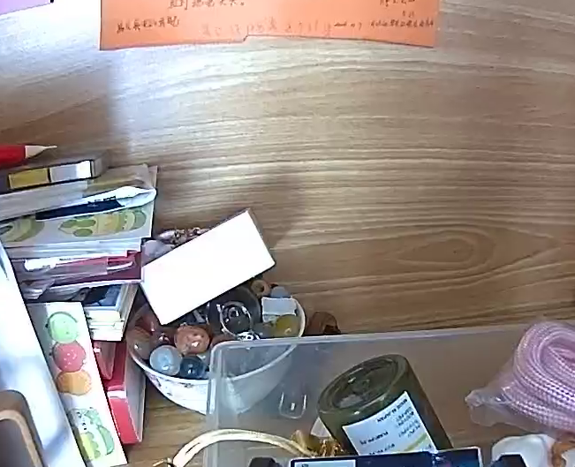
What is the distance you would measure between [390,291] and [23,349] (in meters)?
0.263

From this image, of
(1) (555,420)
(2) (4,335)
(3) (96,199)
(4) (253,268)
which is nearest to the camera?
(1) (555,420)

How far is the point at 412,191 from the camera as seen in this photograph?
1.220 feet

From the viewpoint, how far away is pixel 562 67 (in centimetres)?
34.7

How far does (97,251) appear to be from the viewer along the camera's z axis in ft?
0.774

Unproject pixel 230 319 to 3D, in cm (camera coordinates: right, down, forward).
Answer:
(-3.3, 4.7, 30.3)

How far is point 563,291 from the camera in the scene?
42.5cm

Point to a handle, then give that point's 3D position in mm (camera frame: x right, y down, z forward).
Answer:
[31, 447], at (-120, 89, 213)

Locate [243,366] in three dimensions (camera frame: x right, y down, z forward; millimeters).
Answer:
(-24, 68, 276)

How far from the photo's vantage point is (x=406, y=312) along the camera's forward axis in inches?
15.97

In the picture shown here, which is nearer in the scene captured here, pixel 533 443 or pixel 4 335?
pixel 533 443

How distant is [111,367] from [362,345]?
5.28 inches

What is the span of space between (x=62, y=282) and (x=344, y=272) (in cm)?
20.7

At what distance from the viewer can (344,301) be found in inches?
15.53

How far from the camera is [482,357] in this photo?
10.96 inches

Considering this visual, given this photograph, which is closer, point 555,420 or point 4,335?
point 555,420

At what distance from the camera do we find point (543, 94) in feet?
1.162

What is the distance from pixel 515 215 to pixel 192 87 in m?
0.253
